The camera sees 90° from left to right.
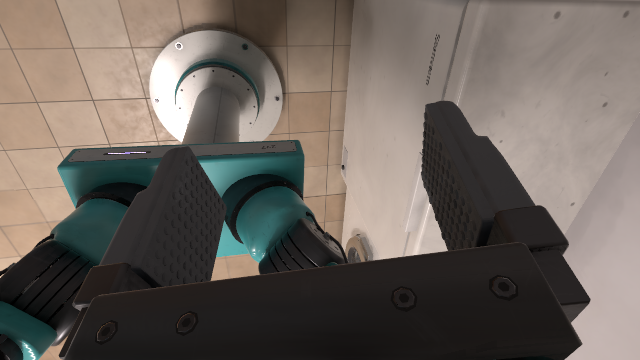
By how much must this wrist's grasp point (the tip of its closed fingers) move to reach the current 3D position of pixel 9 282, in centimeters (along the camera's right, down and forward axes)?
(-44.5, 15.5, 33.3)

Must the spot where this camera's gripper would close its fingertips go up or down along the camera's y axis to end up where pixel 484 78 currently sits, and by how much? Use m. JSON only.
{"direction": "up", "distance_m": 0.199}

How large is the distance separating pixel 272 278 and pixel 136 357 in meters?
0.03

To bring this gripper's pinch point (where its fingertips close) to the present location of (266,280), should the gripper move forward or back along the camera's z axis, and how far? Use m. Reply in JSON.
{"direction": "back", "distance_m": 0.063}

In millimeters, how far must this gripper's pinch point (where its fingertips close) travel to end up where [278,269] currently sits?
467

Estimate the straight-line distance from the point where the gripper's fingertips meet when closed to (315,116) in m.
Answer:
1.45

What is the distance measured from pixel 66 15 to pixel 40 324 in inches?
45.37

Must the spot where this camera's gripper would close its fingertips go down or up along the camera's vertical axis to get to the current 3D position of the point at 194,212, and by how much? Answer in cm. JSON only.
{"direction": "down", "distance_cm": 1.9}

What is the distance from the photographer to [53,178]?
146.1cm

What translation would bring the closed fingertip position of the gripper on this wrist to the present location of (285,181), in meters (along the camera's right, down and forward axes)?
(-0.072, 0.010, 0.572)

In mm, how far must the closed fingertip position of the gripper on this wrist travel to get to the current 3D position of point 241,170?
581

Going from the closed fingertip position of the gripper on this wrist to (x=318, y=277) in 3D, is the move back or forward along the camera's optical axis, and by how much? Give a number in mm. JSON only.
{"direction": "back", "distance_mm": 65}

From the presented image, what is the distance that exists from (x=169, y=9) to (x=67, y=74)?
0.48 metres

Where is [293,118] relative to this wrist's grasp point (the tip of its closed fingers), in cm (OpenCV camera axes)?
(-12.3, -28.5, 140.0)

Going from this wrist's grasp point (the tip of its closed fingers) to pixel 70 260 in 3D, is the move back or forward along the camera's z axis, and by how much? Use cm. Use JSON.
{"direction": "forward", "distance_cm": 39.4}

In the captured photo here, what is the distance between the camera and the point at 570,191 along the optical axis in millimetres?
906

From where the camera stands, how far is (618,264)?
990 millimetres

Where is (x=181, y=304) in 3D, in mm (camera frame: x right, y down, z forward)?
(-29, 26, 68)

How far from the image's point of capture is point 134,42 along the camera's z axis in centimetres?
123.0

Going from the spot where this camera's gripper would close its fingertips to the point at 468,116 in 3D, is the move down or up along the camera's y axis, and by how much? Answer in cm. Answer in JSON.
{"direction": "up", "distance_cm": 13.0}
